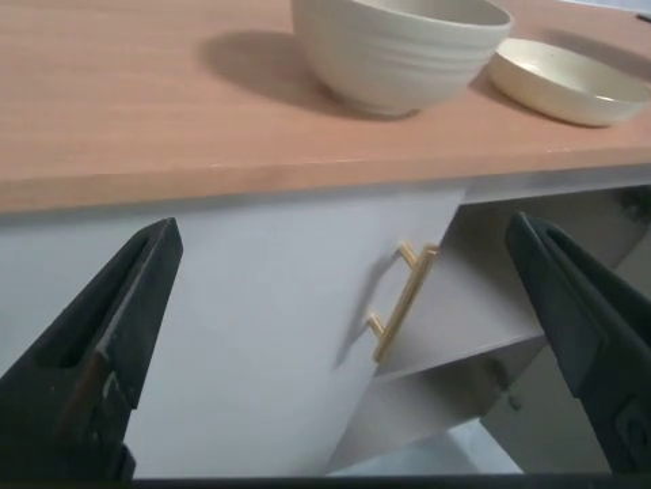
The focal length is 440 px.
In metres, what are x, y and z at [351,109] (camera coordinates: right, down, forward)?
(0.016, -0.080, 0.265)

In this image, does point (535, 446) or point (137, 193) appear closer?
point (137, 193)

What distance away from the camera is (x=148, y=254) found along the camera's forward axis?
106mm

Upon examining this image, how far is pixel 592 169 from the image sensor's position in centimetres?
34.3

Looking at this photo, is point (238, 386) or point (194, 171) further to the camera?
point (238, 386)

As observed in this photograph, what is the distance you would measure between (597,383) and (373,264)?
9.23 inches

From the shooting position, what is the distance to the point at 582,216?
1.938 feet

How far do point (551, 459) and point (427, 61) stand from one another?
0.73 m

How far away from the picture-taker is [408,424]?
2.615 feet

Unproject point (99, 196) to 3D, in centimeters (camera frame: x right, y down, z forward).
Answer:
(-8.6, -1.8, 16.7)

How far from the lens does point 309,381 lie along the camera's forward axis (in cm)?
42.4

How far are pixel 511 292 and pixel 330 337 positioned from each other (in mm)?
438

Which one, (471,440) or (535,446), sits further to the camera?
(471,440)

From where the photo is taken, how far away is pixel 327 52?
0.23 metres

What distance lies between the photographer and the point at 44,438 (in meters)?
0.06

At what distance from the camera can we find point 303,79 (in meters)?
0.29

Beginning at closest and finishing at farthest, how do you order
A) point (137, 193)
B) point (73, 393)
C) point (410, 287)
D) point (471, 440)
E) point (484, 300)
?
point (73, 393) < point (137, 193) < point (410, 287) < point (484, 300) < point (471, 440)

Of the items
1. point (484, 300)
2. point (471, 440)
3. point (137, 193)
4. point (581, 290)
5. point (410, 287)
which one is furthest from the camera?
point (471, 440)

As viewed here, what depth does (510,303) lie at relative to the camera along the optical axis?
26.95 inches

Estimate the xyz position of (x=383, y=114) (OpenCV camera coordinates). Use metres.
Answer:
(0.034, -0.077, 0.265)

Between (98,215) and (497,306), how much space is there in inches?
23.96

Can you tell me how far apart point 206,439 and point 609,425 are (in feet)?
1.38

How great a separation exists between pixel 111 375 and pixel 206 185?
11.5cm
